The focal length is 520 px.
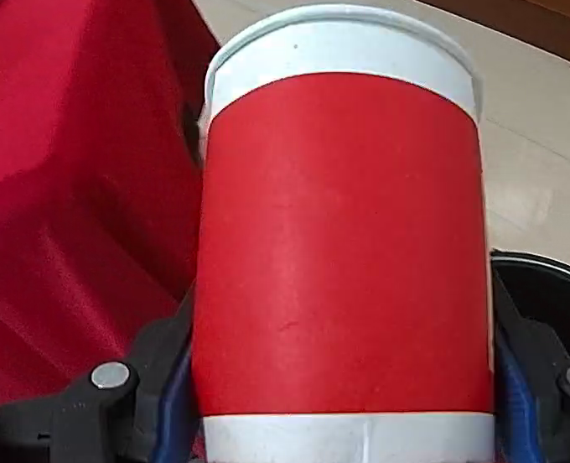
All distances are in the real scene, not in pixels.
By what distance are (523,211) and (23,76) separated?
673 mm

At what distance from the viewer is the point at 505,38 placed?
981mm

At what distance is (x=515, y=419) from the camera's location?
75 millimetres

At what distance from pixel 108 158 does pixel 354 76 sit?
20.9 cm

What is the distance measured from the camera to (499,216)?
711 mm

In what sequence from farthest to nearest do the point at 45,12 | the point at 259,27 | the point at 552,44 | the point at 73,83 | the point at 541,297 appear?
the point at 552,44, the point at 541,297, the point at 45,12, the point at 73,83, the point at 259,27

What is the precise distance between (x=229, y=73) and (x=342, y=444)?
0.234 feet

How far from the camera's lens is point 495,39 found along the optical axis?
982 millimetres

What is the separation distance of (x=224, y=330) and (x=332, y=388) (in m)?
0.02

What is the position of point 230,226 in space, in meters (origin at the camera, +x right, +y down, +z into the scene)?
(-0.009, -0.001, 0.088)

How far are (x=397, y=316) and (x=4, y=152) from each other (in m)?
0.23

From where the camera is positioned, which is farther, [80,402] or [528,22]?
[528,22]

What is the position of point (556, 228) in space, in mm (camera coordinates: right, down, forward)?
(391, 7, 677)

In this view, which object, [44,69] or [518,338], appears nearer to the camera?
[518,338]

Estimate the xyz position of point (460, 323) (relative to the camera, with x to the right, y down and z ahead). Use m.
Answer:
(0.027, 0.015, 0.078)

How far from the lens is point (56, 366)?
1.096 ft

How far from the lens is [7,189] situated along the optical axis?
225 millimetres

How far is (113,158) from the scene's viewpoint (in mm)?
272

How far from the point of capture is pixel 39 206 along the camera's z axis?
0.748ft

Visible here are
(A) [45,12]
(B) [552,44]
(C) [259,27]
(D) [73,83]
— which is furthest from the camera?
(B) [552,44]

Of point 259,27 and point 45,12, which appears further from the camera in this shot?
point 45,12

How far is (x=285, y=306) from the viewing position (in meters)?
0.08

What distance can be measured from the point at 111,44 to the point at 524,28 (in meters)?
0.91
